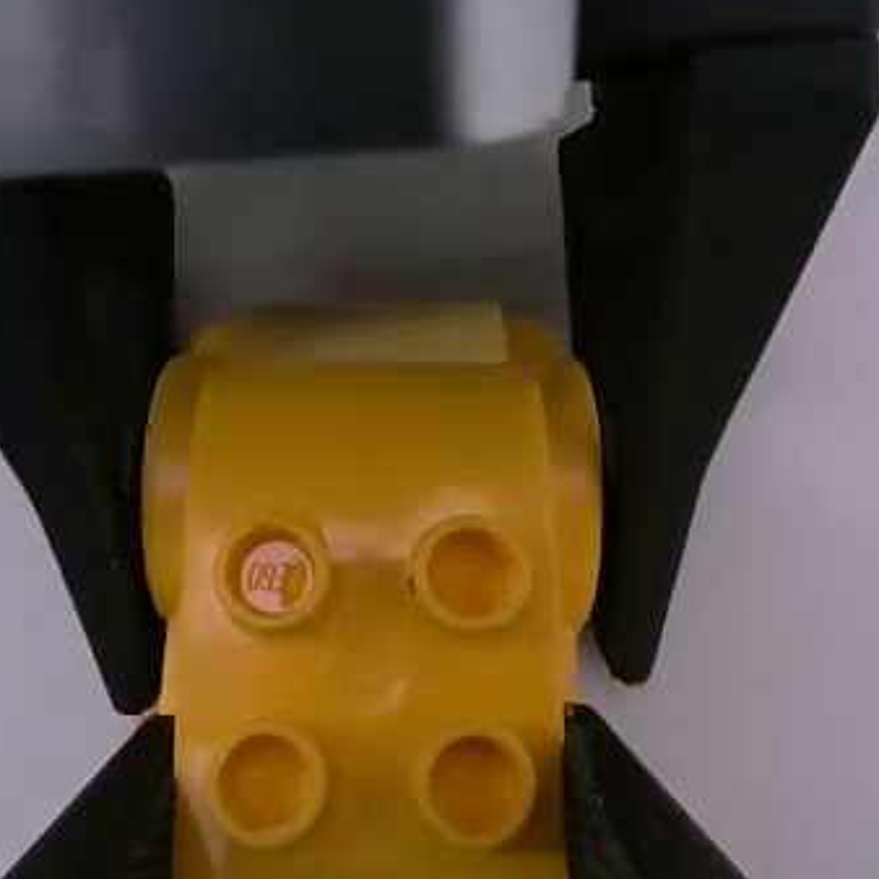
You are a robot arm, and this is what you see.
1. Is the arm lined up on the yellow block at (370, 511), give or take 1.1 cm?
Nope.
